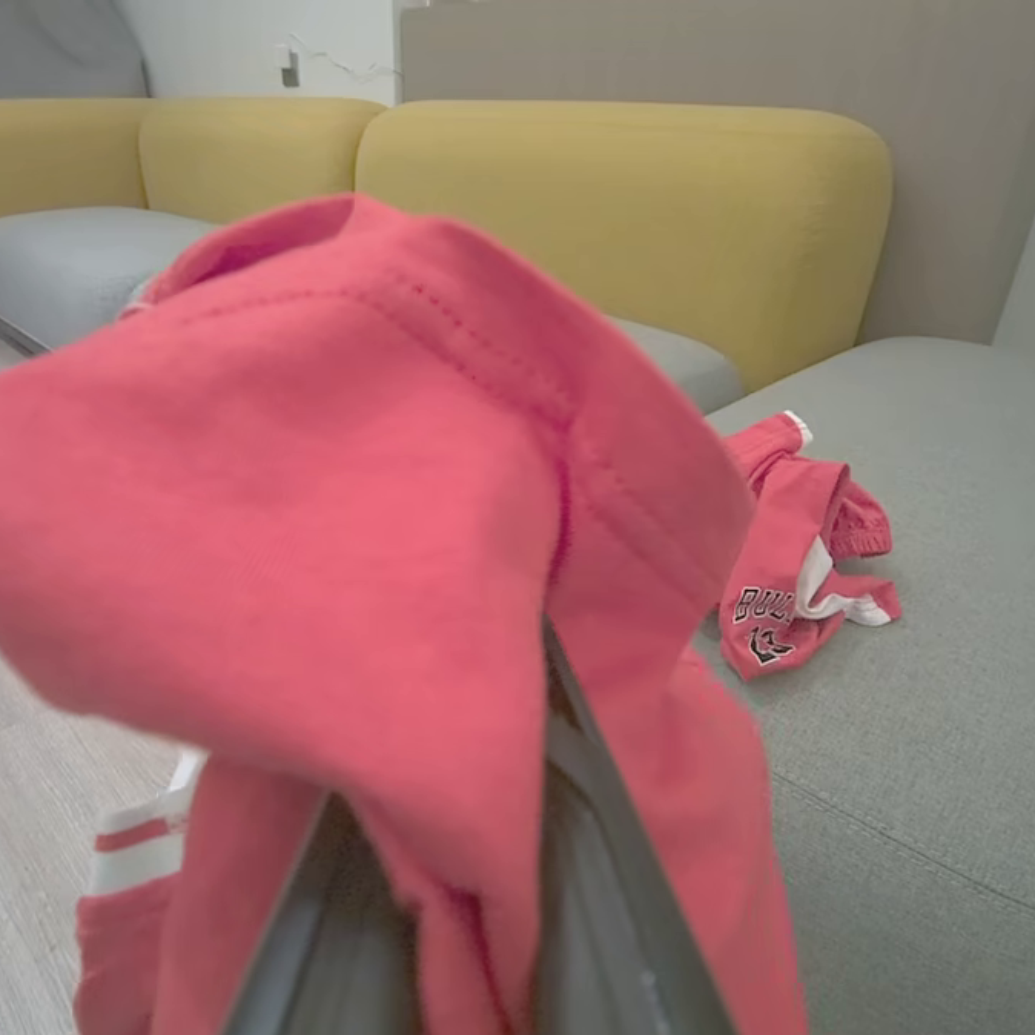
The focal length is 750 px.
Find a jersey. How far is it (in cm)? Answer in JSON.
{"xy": [800, 545], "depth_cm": 47.8}
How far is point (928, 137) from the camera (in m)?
1.242
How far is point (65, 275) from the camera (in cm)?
175.5
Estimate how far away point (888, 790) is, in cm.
42.3
